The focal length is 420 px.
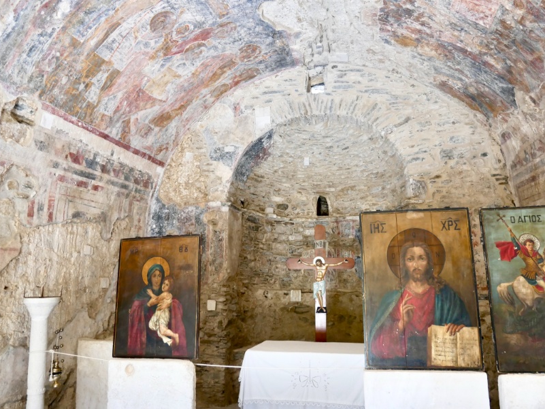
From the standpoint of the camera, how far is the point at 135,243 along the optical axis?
4.63 m

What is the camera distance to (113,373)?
425cm

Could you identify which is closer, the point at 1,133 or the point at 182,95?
the point at 1,133

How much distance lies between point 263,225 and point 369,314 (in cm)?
376

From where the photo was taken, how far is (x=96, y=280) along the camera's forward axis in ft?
17.8

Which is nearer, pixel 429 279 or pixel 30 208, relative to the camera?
pixel 429 279

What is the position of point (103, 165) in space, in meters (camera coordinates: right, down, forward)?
(-2.18, -0.50, 5.53)

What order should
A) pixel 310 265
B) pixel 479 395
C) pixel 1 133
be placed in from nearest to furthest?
pixel 479 395 → pixel 1 133 → pixel 310 265

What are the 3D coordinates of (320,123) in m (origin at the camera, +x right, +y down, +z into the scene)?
(0.77, -1.30, 6.80)

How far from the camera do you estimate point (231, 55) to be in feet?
19.1

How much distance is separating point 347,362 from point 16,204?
148 inches

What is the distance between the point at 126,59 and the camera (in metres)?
5.00

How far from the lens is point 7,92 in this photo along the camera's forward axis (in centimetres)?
416

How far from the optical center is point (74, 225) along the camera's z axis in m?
5.10

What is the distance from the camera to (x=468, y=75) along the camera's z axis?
5272 mm

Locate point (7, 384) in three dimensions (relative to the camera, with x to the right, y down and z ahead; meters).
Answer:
(-2.53, 1.72, 4.13)

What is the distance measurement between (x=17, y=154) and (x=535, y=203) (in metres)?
5.89

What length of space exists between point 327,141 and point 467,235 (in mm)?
3799

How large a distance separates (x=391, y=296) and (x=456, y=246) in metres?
0.74

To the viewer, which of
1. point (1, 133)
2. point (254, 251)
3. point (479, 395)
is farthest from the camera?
point (254, 251)

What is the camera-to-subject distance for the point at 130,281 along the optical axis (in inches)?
178

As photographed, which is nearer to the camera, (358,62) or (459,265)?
(459,265)

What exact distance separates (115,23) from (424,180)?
4.41 meters
